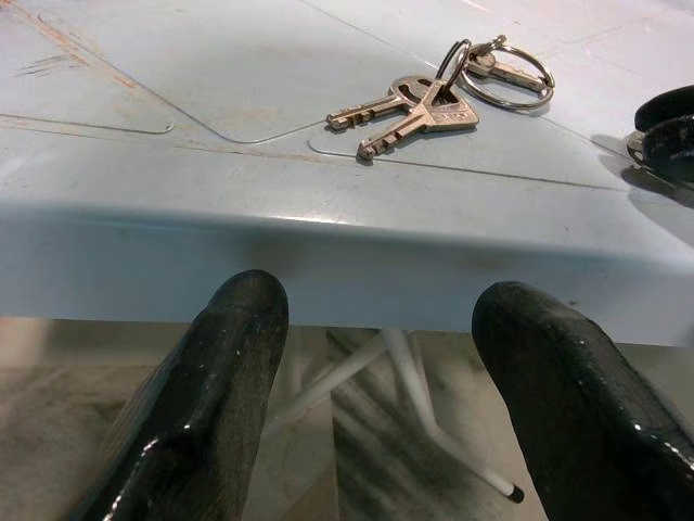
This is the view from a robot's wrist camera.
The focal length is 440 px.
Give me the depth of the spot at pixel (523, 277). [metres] The depth is 0.124 metres.
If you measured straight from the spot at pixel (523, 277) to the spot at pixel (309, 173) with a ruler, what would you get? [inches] Around 2.6 inches.
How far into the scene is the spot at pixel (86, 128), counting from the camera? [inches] Approximately 4.7 inches.
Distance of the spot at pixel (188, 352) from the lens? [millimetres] It's roughly 65 millimetres from the lens.
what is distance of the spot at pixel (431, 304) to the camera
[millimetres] That's 127 millimetres.
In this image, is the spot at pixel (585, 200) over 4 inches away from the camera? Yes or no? Yes
